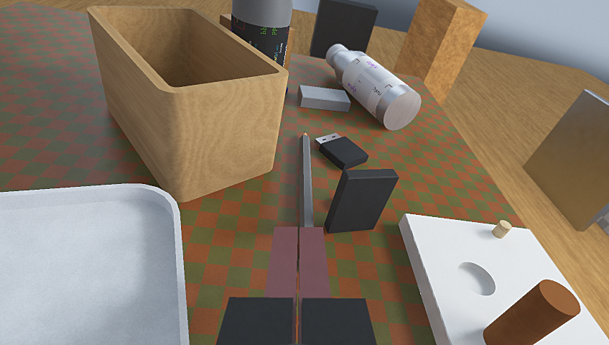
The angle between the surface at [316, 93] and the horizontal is 0°.
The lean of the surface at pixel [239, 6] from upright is 0°.
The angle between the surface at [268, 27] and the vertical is 1°.
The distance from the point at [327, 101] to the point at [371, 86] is 2 in.
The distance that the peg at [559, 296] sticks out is 2 in.
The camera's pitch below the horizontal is 38°.
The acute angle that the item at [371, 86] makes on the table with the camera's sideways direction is 65°.
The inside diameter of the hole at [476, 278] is 1 in.
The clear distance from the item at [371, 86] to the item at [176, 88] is 5 in.
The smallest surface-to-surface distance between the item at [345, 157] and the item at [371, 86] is 2 in.
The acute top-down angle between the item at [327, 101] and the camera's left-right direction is 8°.
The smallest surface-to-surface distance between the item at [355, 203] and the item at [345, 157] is 2 in.
